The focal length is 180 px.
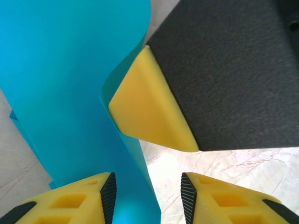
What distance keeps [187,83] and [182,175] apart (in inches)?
2.22

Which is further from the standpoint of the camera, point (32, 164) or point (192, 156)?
point (192, 156)

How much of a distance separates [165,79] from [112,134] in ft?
0.198

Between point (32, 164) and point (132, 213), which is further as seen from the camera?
point (132, 213)

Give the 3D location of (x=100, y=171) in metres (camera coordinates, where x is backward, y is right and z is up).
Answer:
(-0.100, -0.025, -0.032)

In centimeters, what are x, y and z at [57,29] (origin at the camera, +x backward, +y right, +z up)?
(-9.5, -4.7, 4.3)

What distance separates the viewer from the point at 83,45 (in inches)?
3.91

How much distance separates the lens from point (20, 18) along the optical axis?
0.288 feet

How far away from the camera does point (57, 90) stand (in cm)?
9.4

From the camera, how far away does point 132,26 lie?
114 mm

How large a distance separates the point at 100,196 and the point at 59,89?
0.058 metres

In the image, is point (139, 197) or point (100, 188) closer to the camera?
point (100, 188)

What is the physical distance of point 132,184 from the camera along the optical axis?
11.1 centimetres

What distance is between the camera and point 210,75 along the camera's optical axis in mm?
44

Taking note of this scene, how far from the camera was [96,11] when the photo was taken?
0.340ft

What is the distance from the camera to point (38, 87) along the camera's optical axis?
3.56 inches

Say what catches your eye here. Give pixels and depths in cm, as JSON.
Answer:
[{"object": "paper", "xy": [70, 93], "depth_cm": 9.6}]

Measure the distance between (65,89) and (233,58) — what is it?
83mm
